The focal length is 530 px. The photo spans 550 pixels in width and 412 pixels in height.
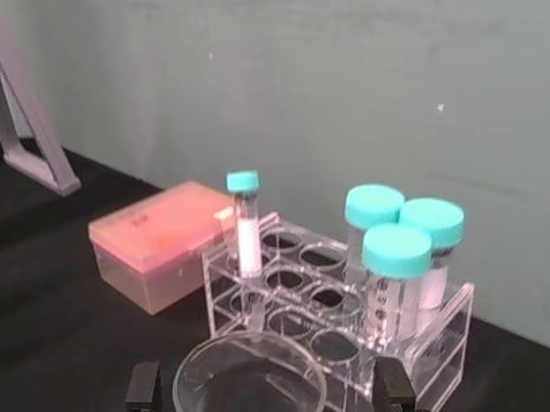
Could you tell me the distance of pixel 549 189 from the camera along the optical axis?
629 millimetres

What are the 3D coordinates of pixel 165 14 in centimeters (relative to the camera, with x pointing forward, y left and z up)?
(93.4, 19.8, 34.7)

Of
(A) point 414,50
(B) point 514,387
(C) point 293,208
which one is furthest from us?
(C) point 293,208

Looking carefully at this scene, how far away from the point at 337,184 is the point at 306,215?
97mm

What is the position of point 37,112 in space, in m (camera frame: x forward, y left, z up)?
(0.591, 0.276, 0.108)

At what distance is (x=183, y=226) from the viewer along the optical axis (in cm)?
44.3

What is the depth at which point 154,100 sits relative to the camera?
1.063m

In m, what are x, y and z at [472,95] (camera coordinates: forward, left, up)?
(0.640, -0.230, 0.131)

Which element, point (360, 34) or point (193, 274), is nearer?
point (193, 274)

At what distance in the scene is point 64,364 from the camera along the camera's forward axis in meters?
0.381

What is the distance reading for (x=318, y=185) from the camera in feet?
2.822

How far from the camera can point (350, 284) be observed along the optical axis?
0.343 meters

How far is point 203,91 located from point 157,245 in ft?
1.923

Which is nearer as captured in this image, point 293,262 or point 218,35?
point 293,262

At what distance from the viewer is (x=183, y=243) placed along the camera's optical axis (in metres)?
0.424

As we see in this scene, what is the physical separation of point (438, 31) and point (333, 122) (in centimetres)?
20.5

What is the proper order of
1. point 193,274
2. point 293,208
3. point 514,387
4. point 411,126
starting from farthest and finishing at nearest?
point 293,208 → point 411,126 → point 193,274 → point 514,387

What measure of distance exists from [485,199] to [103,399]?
0.520 meters

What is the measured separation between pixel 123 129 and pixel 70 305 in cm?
81.2

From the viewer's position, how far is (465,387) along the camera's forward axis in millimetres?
356

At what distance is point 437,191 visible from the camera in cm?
72.4

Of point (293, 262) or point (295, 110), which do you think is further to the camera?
point (295, 110)

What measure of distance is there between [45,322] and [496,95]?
531mm
